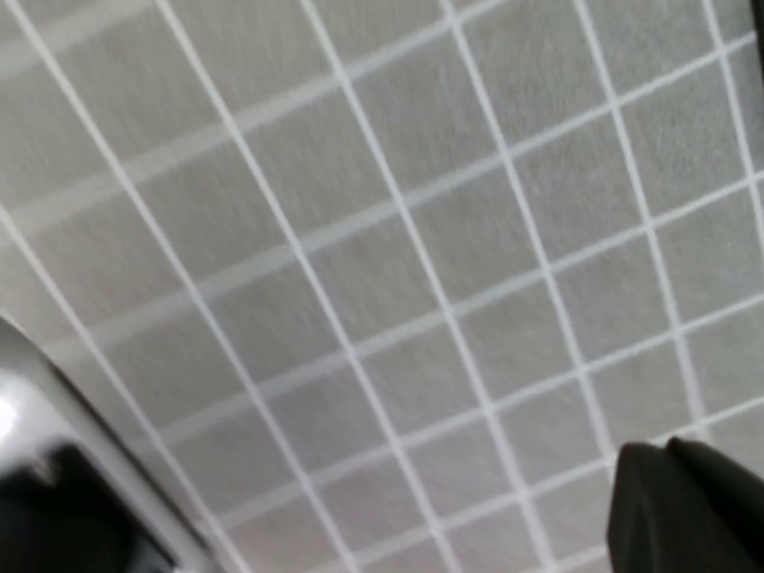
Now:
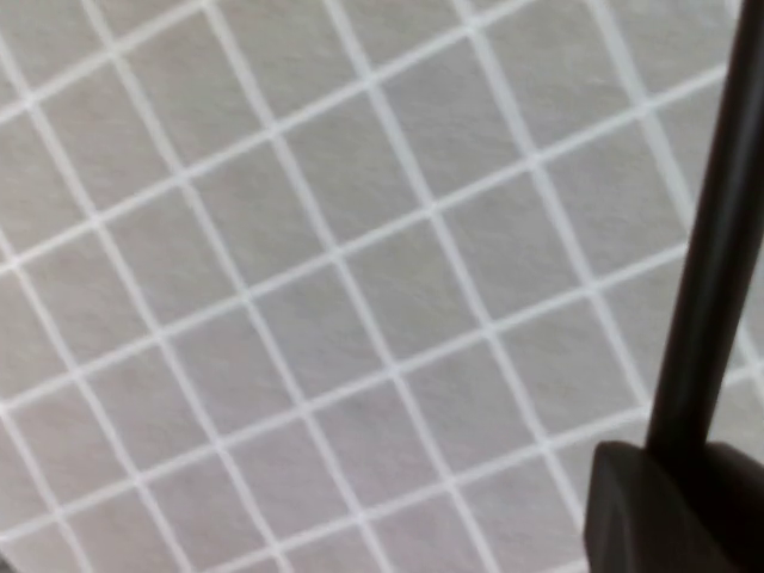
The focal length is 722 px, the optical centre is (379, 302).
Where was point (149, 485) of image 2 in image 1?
out of view
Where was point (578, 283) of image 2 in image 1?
out of view
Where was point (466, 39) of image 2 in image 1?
out of view
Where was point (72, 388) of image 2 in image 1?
out of view
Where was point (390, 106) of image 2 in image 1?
out of view
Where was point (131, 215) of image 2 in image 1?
out of view
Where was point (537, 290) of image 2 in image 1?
out of view
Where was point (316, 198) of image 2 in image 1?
out of view
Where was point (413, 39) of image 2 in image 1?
out of view
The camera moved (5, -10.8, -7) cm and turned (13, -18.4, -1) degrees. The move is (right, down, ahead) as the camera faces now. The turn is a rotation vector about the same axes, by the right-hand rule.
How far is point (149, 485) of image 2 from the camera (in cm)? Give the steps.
In image 1: out of view, so can't triangulate
Depth by eye ≈ 36.5 cm
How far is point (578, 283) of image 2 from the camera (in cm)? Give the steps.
In image 1: out of view, so can't triangulate
Depth by eye ≈ 30.2 cm
